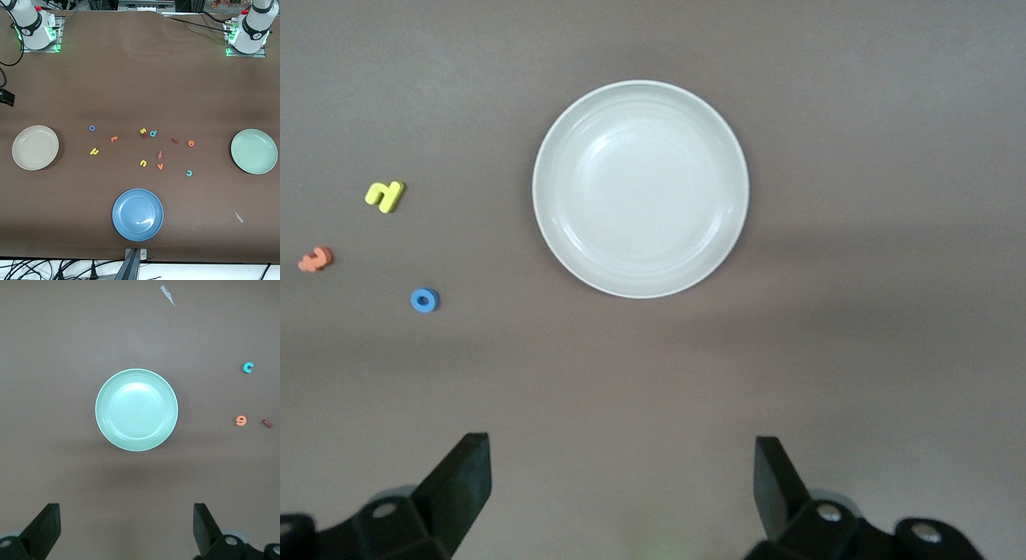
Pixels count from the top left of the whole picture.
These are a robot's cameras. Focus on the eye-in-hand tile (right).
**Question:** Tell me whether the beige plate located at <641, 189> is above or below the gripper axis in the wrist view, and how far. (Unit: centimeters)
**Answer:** 11.6 cm up

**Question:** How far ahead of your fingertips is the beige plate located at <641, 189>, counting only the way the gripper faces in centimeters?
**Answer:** About 28.6 cm

